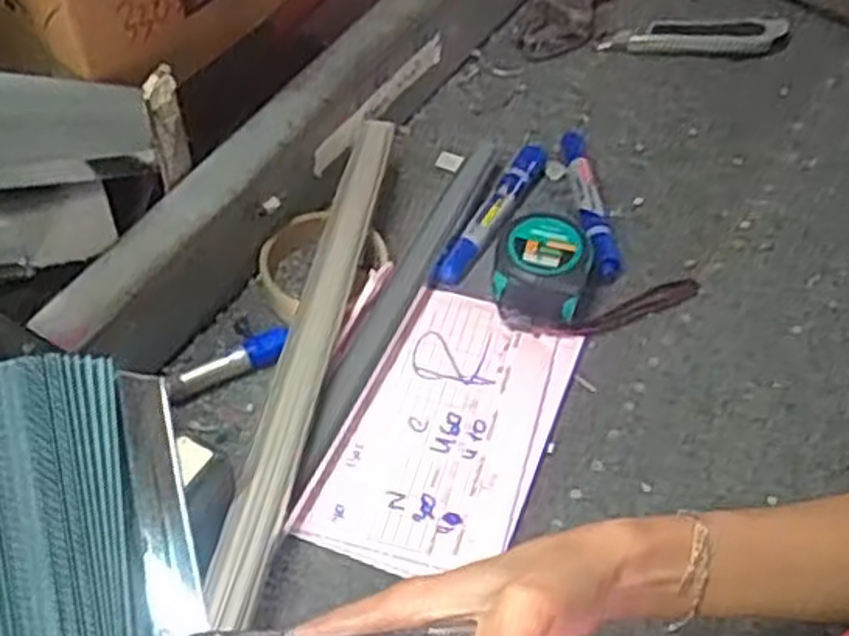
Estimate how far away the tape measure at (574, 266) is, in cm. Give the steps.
Edge pixels: (501, 264), (699, 291)
True size parallel to the image plane ≈ 13.1 cm
Size in the image = sqrt((699 - 501)^2 + (291 - 264)^2) = 200 px
Focal length ≈ 950 px
Distance from the camera = focal length * true size / size in the image = 950 * 13.1 / 200 = 62.2 cm
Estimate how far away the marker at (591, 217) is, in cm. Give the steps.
Edge pixels: (569, 132), (612, 282)
True size parallel to the image plane ≈ 11.0 cm
Size in the image = sqrt((612 - 569)^2 + (282 - 132)^2) = 156 px
Distance from the camera = focal length * true size / size in the image = 950 * 11.0 / 156 = 67.0 cm
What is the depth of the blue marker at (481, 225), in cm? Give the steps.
Edge pixels: (542, 146), (436, 287)
True size parallel to the image plane ≈ 12.4 cm
Size in the image = sqrt((542 - 436)^2 + (287 - 146)^2) = 176 px
Distance from the camera = focal length * true size / size in the image = 950 * 12.4 / 176 = 66.9 cm
